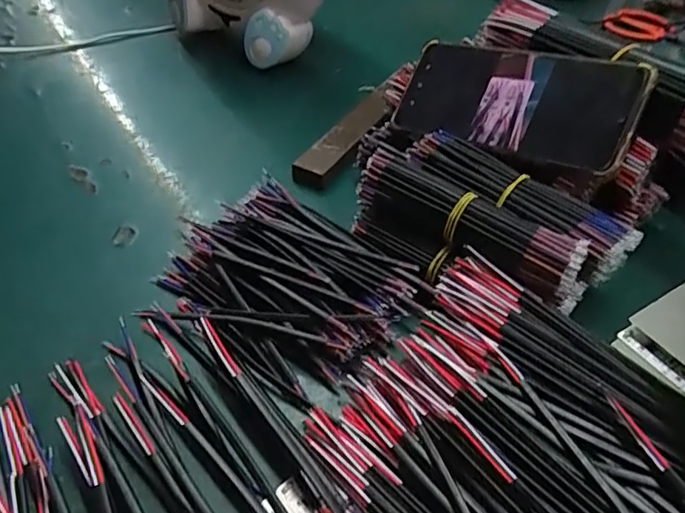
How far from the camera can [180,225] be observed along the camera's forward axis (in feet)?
1.282

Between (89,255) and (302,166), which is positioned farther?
(302,166)

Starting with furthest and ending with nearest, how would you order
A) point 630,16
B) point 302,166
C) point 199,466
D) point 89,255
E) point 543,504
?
point 630,16 > point 302,166 > point 89,255 > point 199,466 > point 543,504

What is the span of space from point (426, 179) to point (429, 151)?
0.089 feet

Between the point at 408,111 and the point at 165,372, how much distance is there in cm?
25.2

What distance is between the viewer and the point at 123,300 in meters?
0.356

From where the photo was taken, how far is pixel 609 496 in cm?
24.1

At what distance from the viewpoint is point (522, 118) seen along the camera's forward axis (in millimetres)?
360

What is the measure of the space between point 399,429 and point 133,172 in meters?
0.311

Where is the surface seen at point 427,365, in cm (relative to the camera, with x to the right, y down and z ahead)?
(4.7, 6.0, 29.8)

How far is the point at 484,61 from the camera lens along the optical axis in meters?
0.386

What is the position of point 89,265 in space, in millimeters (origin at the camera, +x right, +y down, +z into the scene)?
(-179, 7, 383)

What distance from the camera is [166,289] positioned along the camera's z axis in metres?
0.359

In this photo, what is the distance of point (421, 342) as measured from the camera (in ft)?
0.999

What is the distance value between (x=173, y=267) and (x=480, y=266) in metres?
0.203

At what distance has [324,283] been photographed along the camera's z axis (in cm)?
32.7

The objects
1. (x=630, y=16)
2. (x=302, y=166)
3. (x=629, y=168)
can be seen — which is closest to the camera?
(x=629, y=168)

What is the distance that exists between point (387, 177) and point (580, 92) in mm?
133

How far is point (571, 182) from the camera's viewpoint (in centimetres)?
34.7

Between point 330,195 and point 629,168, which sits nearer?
point 629,168

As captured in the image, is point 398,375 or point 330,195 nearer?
point 398,375

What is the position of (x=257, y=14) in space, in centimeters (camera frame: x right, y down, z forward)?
(-8.6, -24.2, 54.0)

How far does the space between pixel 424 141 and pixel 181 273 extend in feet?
0.618
